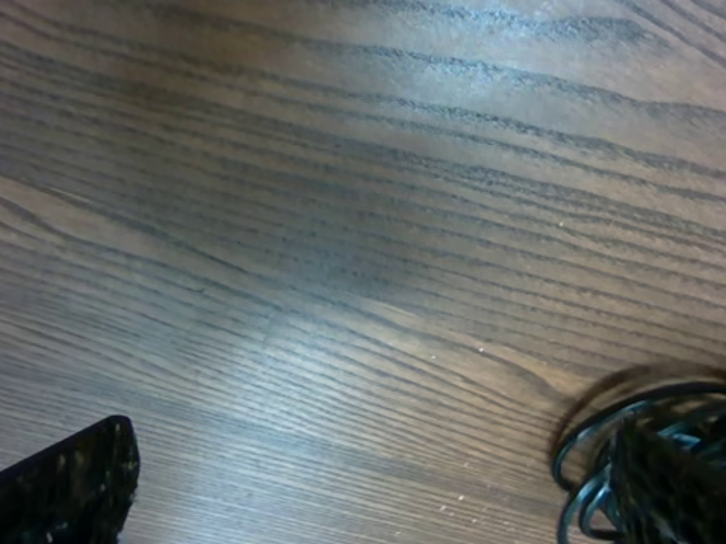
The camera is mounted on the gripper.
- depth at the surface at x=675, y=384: 209 mm
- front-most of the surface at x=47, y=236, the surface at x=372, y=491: the surface at x=47, y=236
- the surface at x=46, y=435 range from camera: 206 mm
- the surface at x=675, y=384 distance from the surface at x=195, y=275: 205 mm
